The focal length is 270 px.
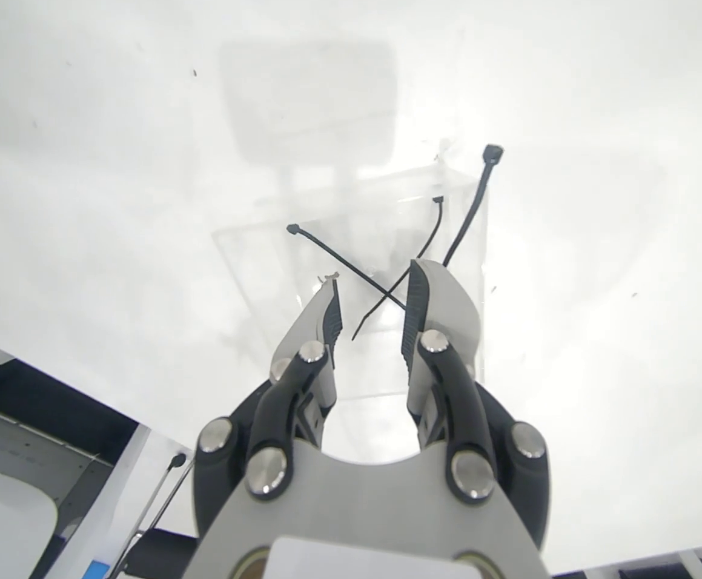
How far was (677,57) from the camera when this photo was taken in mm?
88

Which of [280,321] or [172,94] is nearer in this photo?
[172,94]

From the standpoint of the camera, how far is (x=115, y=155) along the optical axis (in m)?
0.12

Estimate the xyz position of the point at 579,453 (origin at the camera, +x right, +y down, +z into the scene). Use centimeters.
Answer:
(18.9, 13.4, 21.3)

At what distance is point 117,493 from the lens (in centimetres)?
34.2

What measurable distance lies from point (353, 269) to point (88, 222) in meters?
0.13

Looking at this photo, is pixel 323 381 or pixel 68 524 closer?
pixel 323 381

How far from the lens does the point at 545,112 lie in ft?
0.33

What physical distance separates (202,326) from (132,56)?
0.13 m

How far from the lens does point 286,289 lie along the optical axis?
153mm

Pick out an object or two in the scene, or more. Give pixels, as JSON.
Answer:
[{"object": "small clear box", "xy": [263, 248]}]

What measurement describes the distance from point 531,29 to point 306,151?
0.308ft

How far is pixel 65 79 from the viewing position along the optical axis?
0.11 meters

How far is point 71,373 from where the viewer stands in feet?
0.66

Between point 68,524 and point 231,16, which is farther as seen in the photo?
point 68,524

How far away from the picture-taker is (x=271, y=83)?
0.344 feet

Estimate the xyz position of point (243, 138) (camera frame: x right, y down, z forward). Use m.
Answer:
(-0.045, -0.064, 0.116)

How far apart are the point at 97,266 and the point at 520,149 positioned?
0.22m
